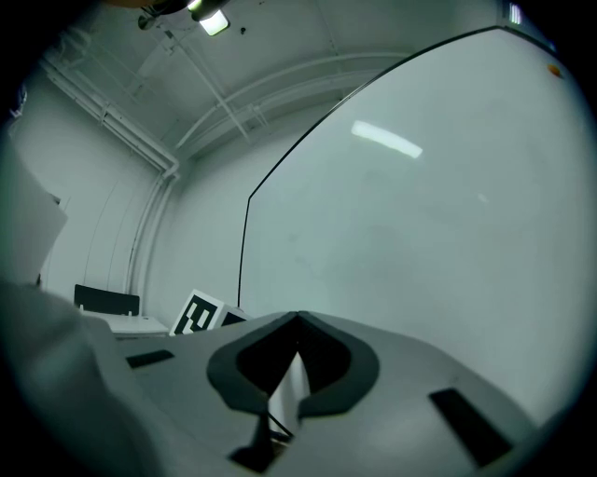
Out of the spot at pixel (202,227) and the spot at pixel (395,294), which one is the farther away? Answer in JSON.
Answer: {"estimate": "spot at pixel (202,227)"}
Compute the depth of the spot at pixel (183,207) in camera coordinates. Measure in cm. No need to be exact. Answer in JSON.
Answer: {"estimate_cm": 162}
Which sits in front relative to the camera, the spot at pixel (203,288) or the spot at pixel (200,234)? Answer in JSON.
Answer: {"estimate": "spot at pixel (203,288)"}
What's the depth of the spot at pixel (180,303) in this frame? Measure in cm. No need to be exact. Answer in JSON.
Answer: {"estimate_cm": 111}
